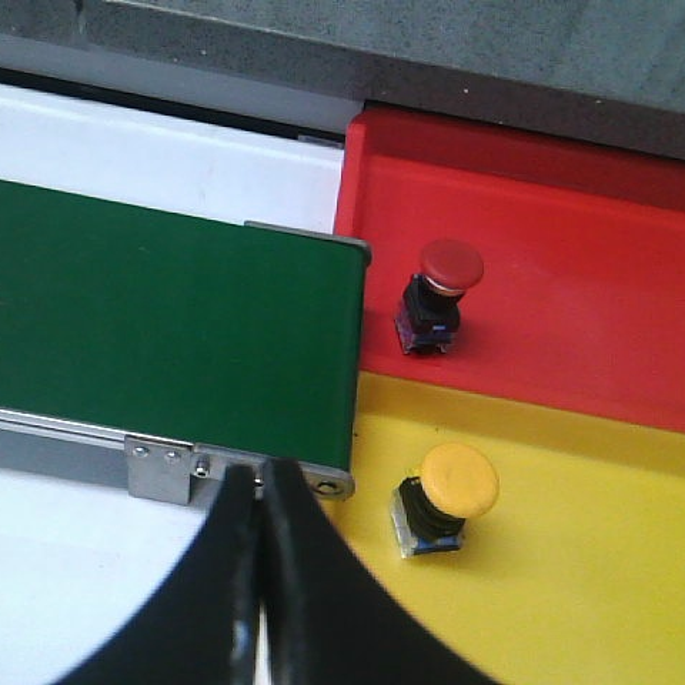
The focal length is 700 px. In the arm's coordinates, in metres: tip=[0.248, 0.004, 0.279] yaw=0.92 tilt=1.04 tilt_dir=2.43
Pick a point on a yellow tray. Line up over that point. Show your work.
Yellow tray: at (585, 581)
Spot straight below the gripper: below the image
Offset right in the image ≈ 0.195 m
Offset up in the image ≈ 0.083 m
Image right, in the arm's axes = (cos(yaw), sin(yaw)) = (cos(0.92), sin(0.92)) = (0.606, 0.796)
Image up, in the arm's axes = (-sin(yaw), cos(yaw)) = (-0.796, 0.606)
Move = offset right × image right + offset up × image up = 0.195 × (0.606, 0.796) + 0.083 × (-0.796, 0.606) = (0.052, 0.206) m
Target = tip + move = (0.248, 0.004) + (0.052, 0.206) = (0.300, 0.210) m
Distance to move = √(0.052² + 0.206²) = 0.212 m
Lined up already (within 0.02 m)? 0.212 ≥ 0.02, so no
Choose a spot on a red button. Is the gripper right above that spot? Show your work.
Red button: at (453, 263)
Spot straight below the gripper: below the image
Offset right in the image ≈ 0.125 m
Offset up in the image ≈ 0.236 m
Image right, in the arm's axes = (cos(yaw), sin(yaw)) = (cos(0.92), sin(0.92)) = (0.606, 0.796)
Image up, in the arm's axes = (-sin(yaw), cos(yaw)) = (-0.796, 0.606)
Move = offset right × image right + offset up × image up = 0.125 × (0.606, 0.796) + 0.236 × (-0.796, 0.606) = (-0.112, 0.243) m
Target = tip + move = (0.248, 0.004) + (-0.112, 0.243) = (0.136, 0.247) m
Distance to move = √((-0.112)² + 0.243²) = 0.268 m
Lined up (within 0.02 m)? 0.268 ≥ 0.02, so no
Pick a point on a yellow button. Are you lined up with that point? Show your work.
Yellow button: at (458, 477)
Spot straight below the gripper: below the image
Offset right in the image ≈ 0.107 m
Offset up in the image ≈ 0.105 m
Image right, in the arm's axes = (cos(yaw), sin(yaw)) = (cos(0.92), sin(0.92)) = (0.606, 0.796)
Image up, in the arm's axes = (-sin(yaw), cos(yaw)) = (-0.796, 0.606)
Move = offset right × image right + offset up × image up = 0.107 × (0.606, 0.796) + 0.105 × (-0.796, 0.606) = (-0.019, 0.149) m
Target = tip + move = (0.248, 0.004) + (-0.019, 0.149) = (0.229, 0.153) m
Distance to move = √((-0.019)² + 0.149²) = 0.150 m
Lined up (within 0.02 m)? 0.150 ≥ 0.02, so no
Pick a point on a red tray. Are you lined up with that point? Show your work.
Red tray: at (592, 314)
Spot straight below the gripper: below the image
Offset right in the image ≈ 0.254 m
Offset up in the image ≈ 0.267 m
Image right, in the arm's axes = (cos(yaw), sin(yaw)) = (cos(0.92), sin(0.92)) = (0.606, 0.796)
Image up, in the arm's axes = (-sin(yaw), cos(yaw)) = (-0.796, 0.606)
Move = offset right × image right + offset up × image up = 0.254 × (0.606, 0.796) + 0.267 × (-0.796, 0.606) = (-0.059, 0.364) m
Target = tip + move = (0.248, 0.004) + (-0.059, 0.364) = (0.189, 0.368) m
Distance to move = √((-0.059)² + 0.364²) = 0.369 m
Lined up (within 0.02 m)? 0.369 ≥ 0.02, so no
